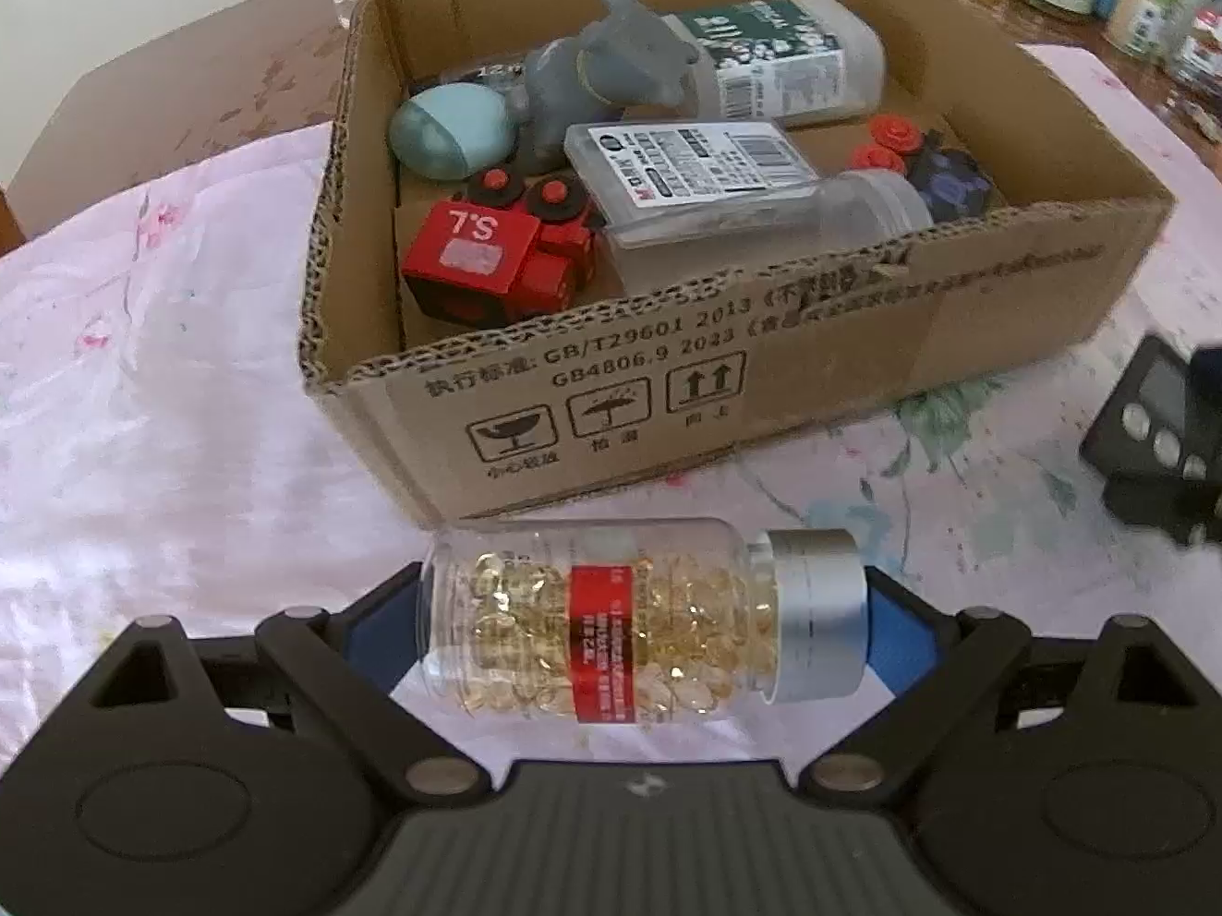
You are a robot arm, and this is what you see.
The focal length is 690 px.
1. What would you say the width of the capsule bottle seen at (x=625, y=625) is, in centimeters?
4 cm
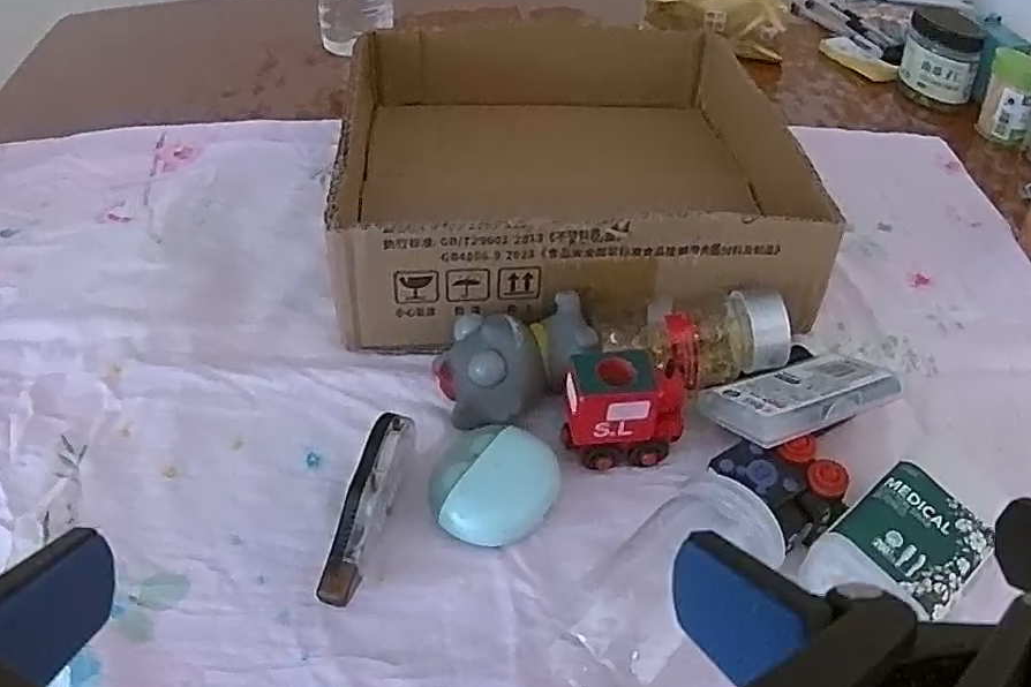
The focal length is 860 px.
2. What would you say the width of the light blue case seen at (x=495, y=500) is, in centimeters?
5 cm
